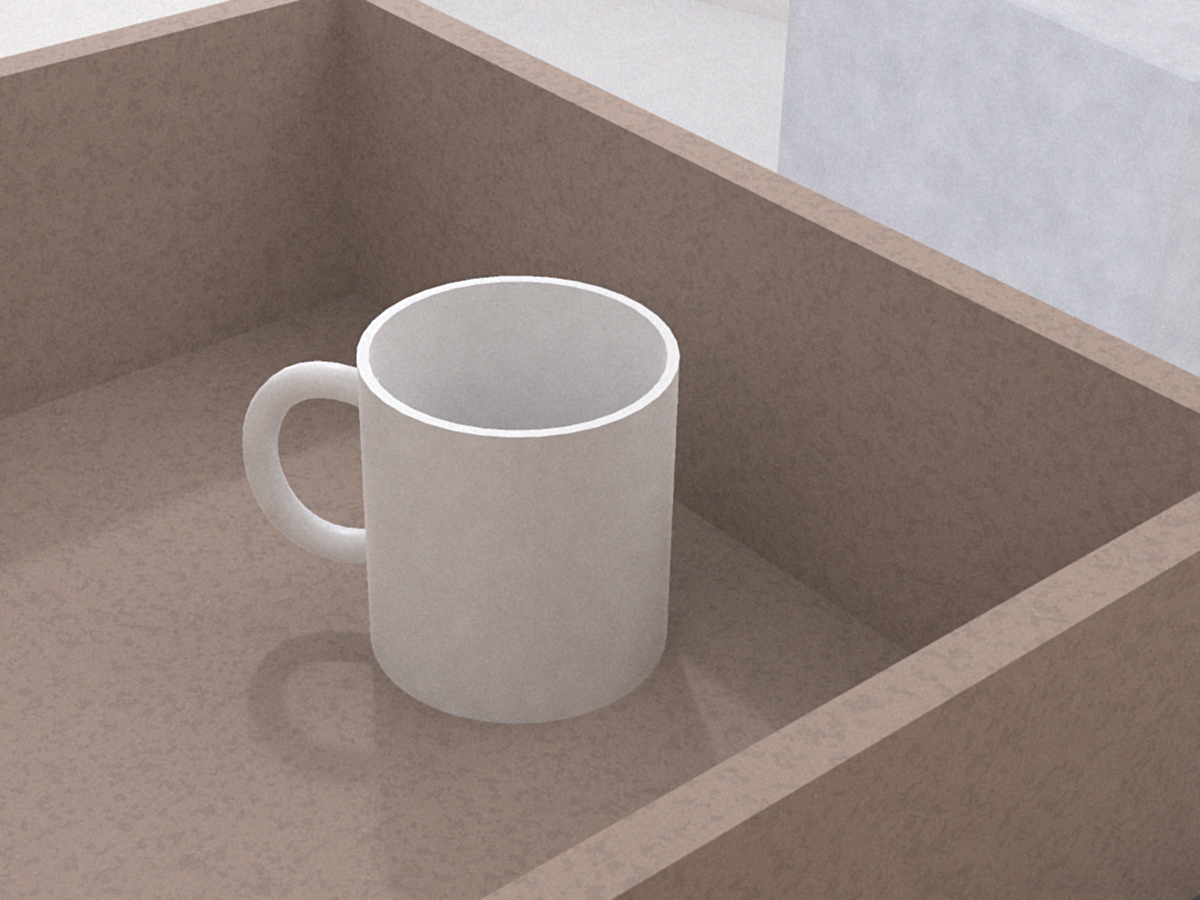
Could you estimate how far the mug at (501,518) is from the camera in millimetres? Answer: about 538 millimeters
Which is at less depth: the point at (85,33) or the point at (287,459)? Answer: the point at (287,459)
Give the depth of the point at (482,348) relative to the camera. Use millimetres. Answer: about 604 millimeters
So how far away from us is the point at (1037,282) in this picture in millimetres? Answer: about 2142 millimeters
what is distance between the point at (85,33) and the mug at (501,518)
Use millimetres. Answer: about 1503 millimeters
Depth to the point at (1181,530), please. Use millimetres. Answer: about 451 millimeters
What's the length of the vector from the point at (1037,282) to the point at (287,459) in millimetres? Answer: about 1567 millimeters
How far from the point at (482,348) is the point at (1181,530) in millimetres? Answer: about 224 millimeters
